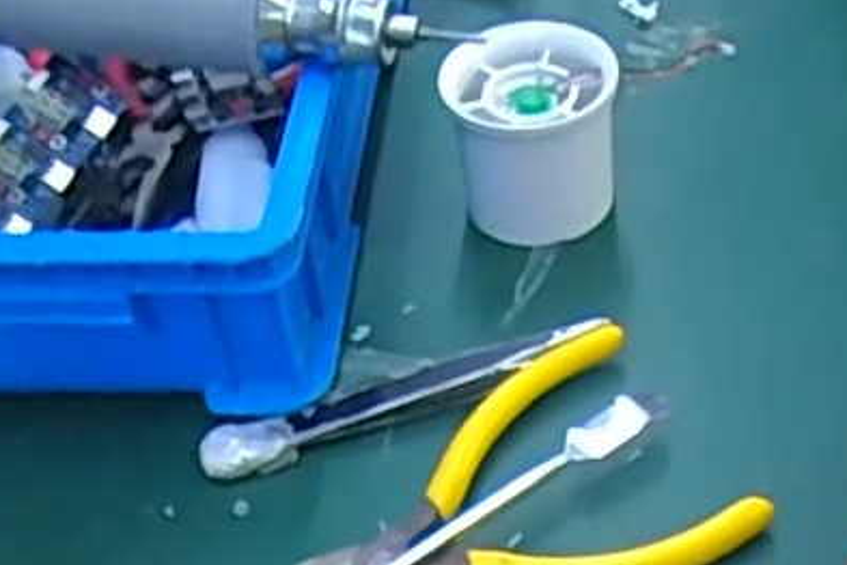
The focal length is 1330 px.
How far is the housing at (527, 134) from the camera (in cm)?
44.5
